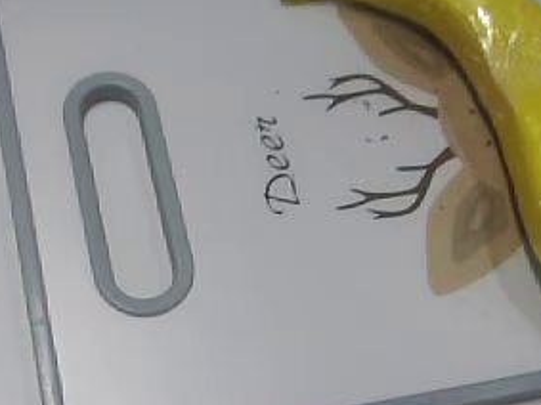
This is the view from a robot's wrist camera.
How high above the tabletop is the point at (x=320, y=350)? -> 0.0 cm
